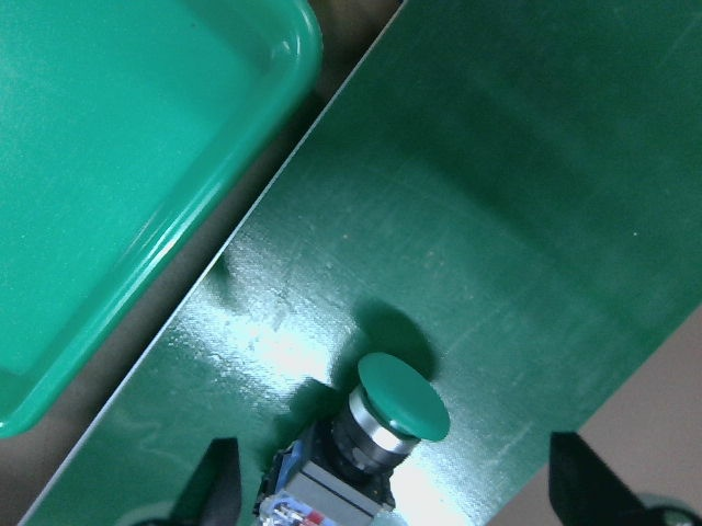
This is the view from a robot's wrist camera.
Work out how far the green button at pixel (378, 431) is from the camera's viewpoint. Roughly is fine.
17 cm
